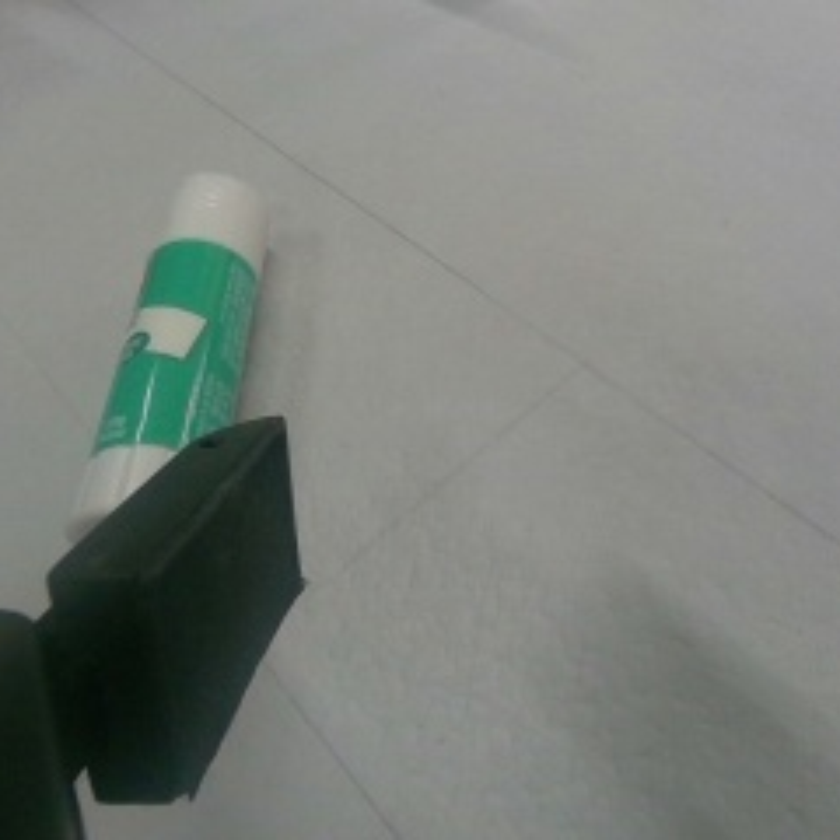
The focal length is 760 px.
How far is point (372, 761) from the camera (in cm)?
13.2
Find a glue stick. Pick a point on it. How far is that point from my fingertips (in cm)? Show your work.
Where the fingertips would meet: at (573, 463), depth ≈ 11.2 cm
Glue stick: at (176, 379), depth ≈ 15.2 cm
Forward = object depth − fingertip depth = 15.2 − 11.2 = 4.0 cm
Right of the fingertips ≈ -7.6 cm
Down from the fingertips ≈ -1.4 cm
Distance = √(forward² + right² + down²) = √(4.0² + (-7.6)² + (-1.4)²) = 8.7 cm
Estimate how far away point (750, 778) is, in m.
0.13
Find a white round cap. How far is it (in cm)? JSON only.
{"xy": [218, 215], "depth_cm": 18.2}
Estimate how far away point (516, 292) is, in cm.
19.3
